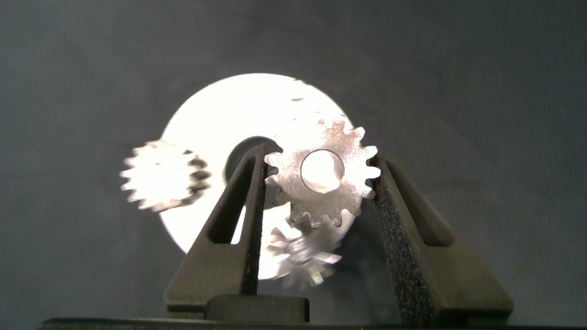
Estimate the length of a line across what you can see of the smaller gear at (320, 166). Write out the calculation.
True size ≈ 3.8 cm
Edges: (287, 128), (360, 211)
Size in the image = sqrt((360 - 287)^2 + (211 - 128)^2) = 111 px
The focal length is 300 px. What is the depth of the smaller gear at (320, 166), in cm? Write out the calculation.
Depth = focal length * true size / size in the image = 300 * 3.8 / 111 = 10.3 cm
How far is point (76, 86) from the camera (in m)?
0.223
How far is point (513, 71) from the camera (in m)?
0.214
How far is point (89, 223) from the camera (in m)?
0.212
